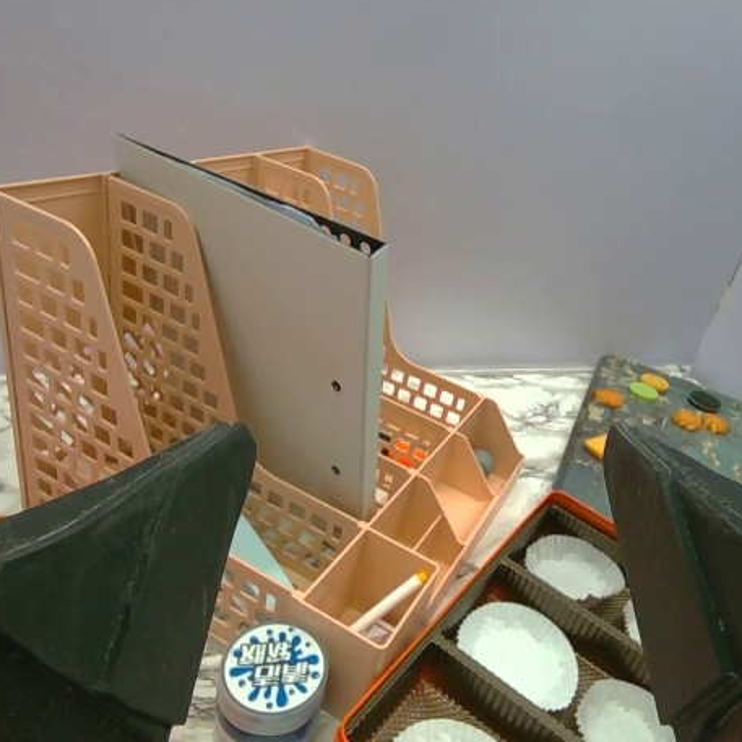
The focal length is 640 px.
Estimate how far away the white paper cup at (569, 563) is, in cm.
55.9
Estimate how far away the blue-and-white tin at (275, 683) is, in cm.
37.2
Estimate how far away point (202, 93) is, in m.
0.59
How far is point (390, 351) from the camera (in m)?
0.70
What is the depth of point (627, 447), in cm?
13.4
